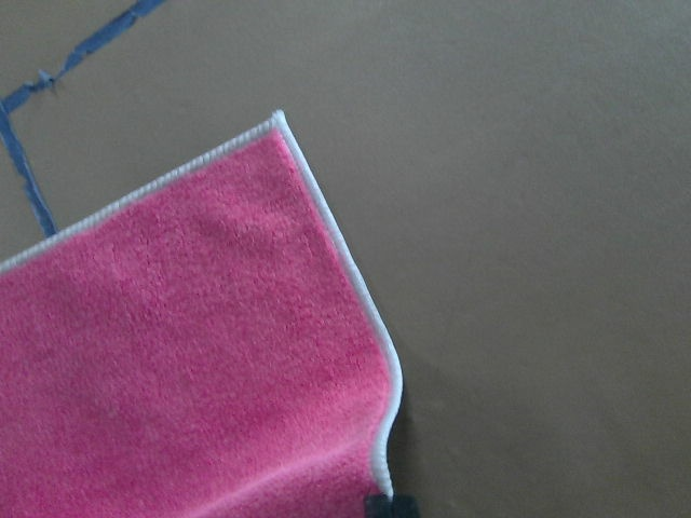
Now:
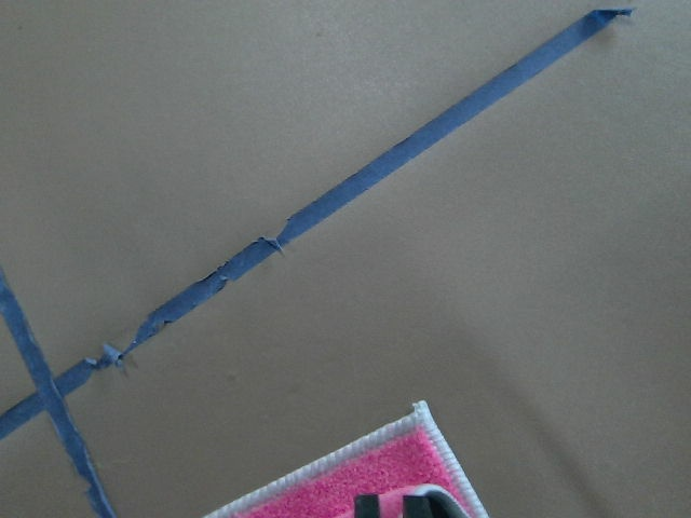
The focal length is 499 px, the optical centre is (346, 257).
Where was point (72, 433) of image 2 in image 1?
[14, 141]
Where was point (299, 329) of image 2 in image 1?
[191, 56]
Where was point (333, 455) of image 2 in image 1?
[207, 154]
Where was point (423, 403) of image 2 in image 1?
[280, 110]
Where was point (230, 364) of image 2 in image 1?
[135, 85]
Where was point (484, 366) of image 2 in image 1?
[335, 83]
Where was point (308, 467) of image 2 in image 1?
[189, 164]
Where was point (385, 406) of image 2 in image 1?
[254, 116]
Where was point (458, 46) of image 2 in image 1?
out of view
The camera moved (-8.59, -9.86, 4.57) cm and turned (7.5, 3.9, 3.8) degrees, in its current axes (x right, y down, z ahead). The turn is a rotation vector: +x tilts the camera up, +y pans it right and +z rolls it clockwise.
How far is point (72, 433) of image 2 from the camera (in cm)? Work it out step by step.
Match in image 1: (14, 141)
Lens distortion: small
Corrected for the turn = (14, 141) rotated by (-7.5, -3.9, -3.8) degrees = (-35, 228)
Parallax in y = 228 - 433 = -205 px
Pixels from centre = 228 - 257 = -29 px
Depth = (focal length × move down - pixels from centre × move ahead) / parallax = (499 × (-9.86) - (-29) × 4.57) / (-205) = (-4920.14 - (-132.53)) / (-205) = -4787.61 / (-205) = 23.4 cm
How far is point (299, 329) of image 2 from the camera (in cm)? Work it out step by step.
Match in image 1: (191, 56)
Lens distortion: small
Corrected for the turn = (191, 56) rotated by (-7.5, -3.9, -3.8) degrees = (149, 136)
Parallax in y = 136 - 329 = -193 px
Pixels from centre = 136 - 257 = -121 px
Depth = (focal length × move down - pixels from centre × move ahead) / parallax = (499 × (-9.86) - (-121) × 4.57) / (-193) = (-4920.14 - (-552.97)) / (-193) = -4367.17 / (-193) = 22.6 cm
